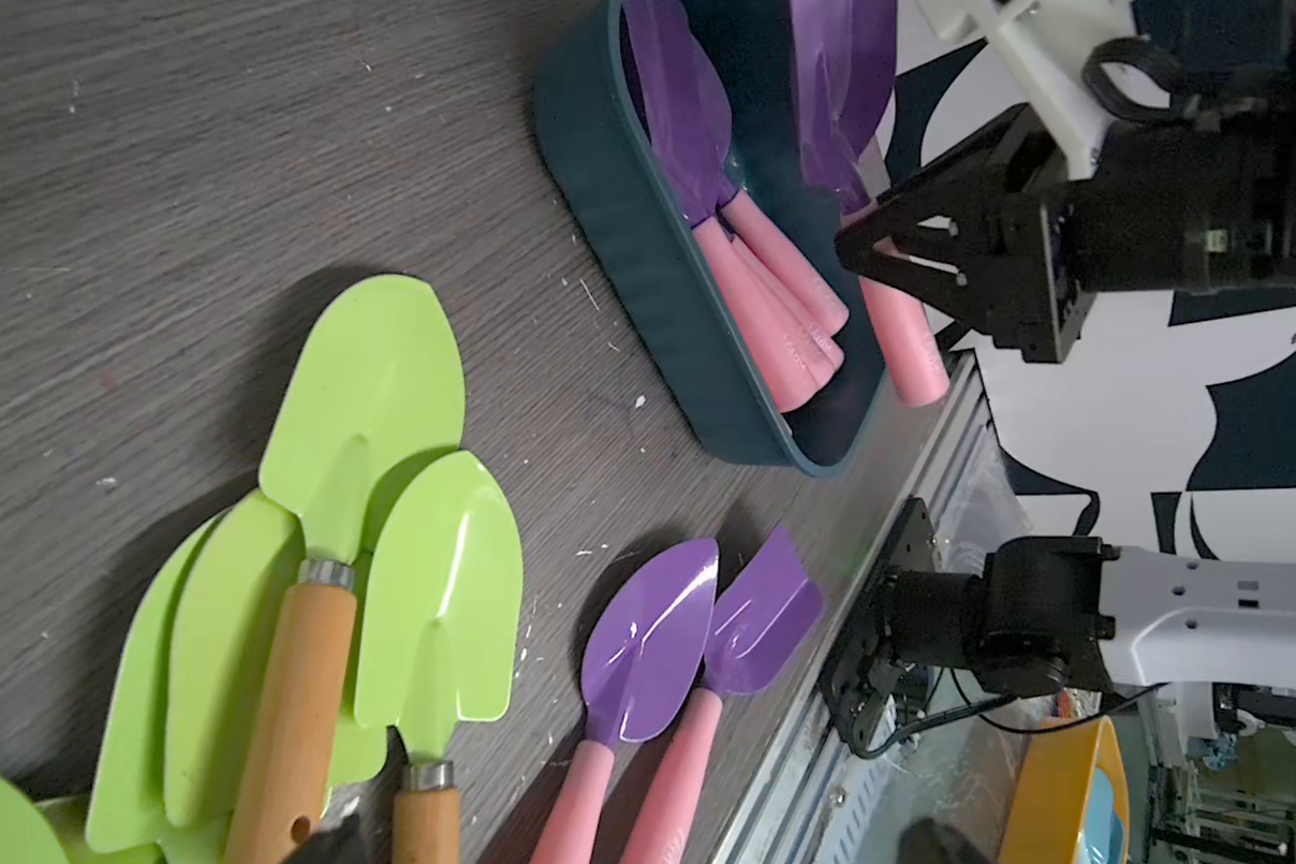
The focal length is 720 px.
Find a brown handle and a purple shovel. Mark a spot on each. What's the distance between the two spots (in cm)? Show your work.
Brown handle: at (281, 800), depth ≈ 19.1 cm
Purple shovel: at (646, 643), depth ≈ 34.0 cm
Offset in the image plane ≈ 10.3 cm
Depth offset = 34.0 − 19.1 = 14.9 cm
Straight-line distance = √(offset in the image plane² + depth offset²) = √(10.3² + 14.9²) = 18.1 cm
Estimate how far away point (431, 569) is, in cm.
26.2
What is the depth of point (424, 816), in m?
0.24
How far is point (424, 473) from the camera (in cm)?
25.9
